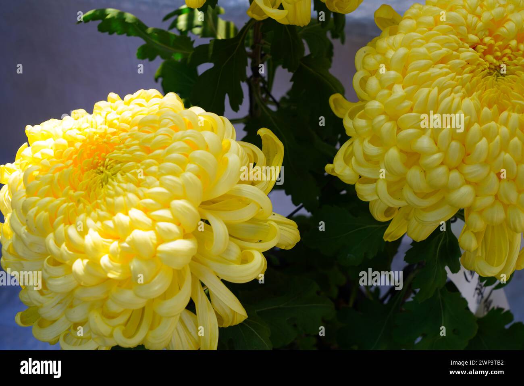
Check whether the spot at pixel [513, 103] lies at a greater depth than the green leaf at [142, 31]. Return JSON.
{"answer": false}
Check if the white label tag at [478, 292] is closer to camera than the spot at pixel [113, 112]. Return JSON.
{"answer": false}
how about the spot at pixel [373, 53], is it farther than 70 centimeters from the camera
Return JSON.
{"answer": false}
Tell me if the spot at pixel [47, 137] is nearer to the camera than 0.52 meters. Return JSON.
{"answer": true}
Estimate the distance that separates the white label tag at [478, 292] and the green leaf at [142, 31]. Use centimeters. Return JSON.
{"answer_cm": 28}
